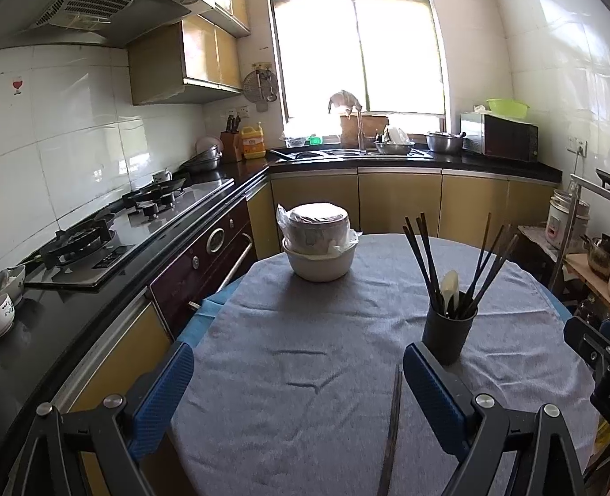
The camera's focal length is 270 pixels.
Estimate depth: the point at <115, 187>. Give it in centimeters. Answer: 93.2 centimeters.
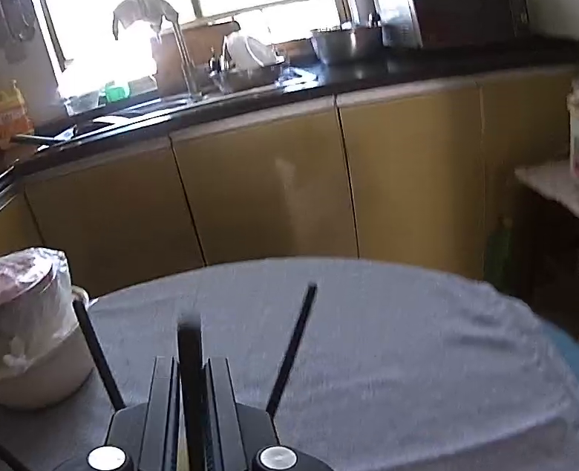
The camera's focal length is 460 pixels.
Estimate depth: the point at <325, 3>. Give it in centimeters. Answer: 156.5 centimeters.
